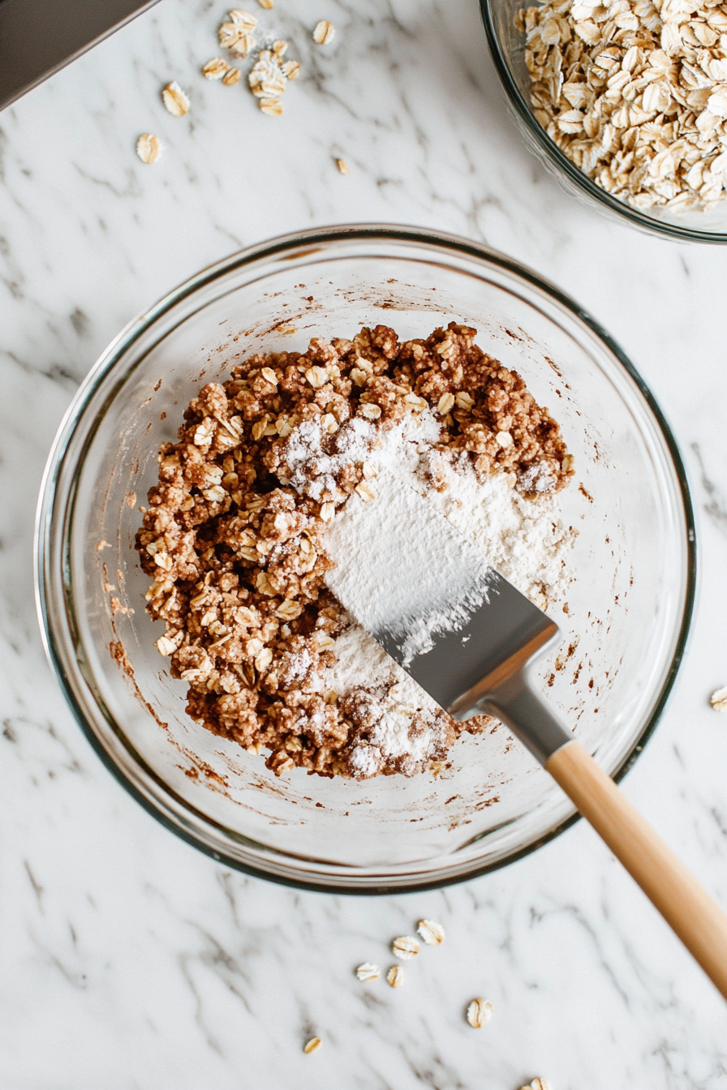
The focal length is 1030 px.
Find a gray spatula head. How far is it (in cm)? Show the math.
Position in the image: (440, 605)
Edge pixels: (348, 500), (561, 742)
Span in pixels = √((561 - 348)² + (742 - 500)²) = 322 px
Real span ≈ 11.2 cm
Distance = focal length · real span / span in pixels = 1030 · 11.2 / 322 = 35.8 cm
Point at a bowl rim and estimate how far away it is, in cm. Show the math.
Position in the image: (121, 349)
Edge pixels: (311, 889), (350, 224)
Span in pixels = √((350 - 311)² + (889 - 224)²) = 666 px
Real span ≈ 24.6 cm
Distance = focal length · real span / span in pixels = 1030 · 24.6 / 666 = 38.0 cm
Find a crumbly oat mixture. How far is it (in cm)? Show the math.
Position in the image: (283, 519)
Edge pixels: (225, 735), (437, 329)
Span in pixels = √((437 - 225)² + (735 - 329)²) = 458 px
Real span ≈ 16.6 cm
Distance = focal length · real span / span in pixels = 1030 · 16.6 / 458 = 37.3 cm
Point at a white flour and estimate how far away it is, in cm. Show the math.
Position in the image: (475, 518)
Edge pixels: (361, 773), (462, 456)
Span in pixels = √((462 - 361)² + (773 - 456)²) = 333 px
Real span ≈ 12.2 cm
Distance = focal length · real span / span in pixels = 1030 · 12.2 / 333 = 37.7 cm
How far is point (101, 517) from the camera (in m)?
0.396
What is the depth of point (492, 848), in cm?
38.5
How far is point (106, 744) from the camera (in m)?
0.383
